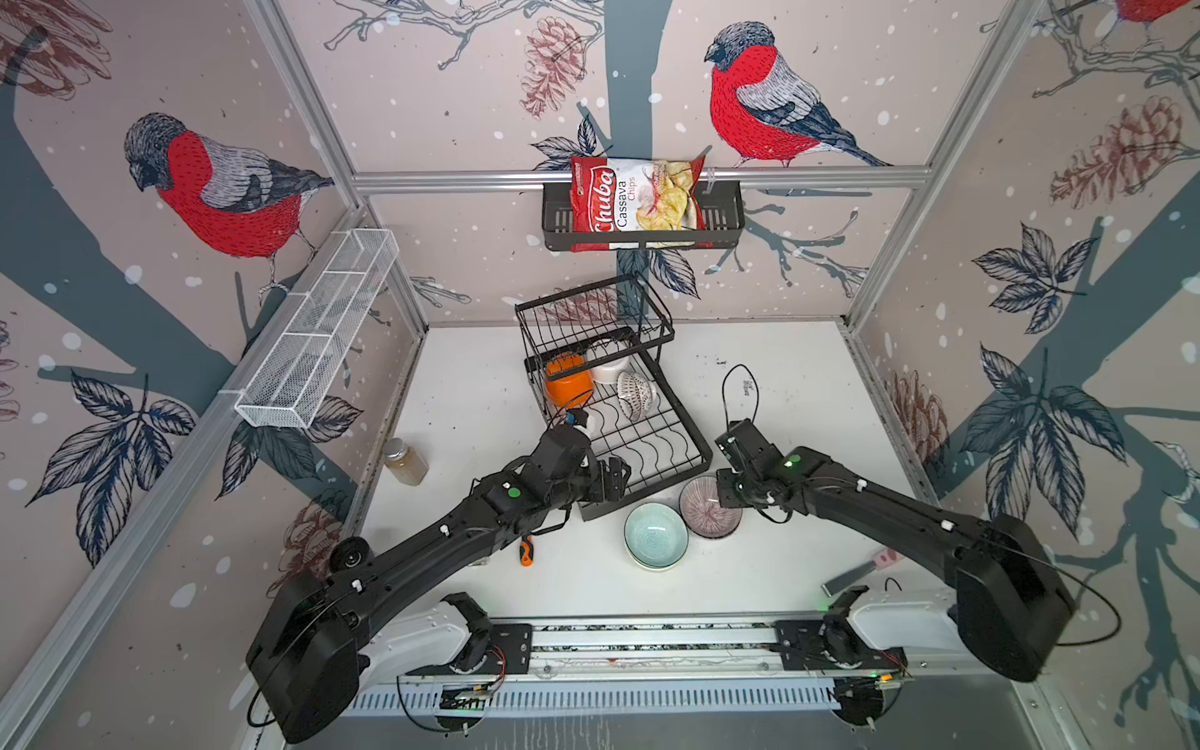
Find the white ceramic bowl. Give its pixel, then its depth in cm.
(611, 371), 104.7 cm
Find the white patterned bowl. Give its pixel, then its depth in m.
(632, 393), 1.046 m
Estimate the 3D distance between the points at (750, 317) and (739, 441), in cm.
68.7
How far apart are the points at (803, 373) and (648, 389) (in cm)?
42.6
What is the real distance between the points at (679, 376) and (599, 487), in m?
0.485
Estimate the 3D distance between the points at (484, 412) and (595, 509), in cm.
36.4
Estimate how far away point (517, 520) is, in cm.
55.2
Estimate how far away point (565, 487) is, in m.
0.657
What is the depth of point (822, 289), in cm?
120.8
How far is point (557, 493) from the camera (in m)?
0.641
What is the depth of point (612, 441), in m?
0.983
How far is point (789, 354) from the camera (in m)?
1.167
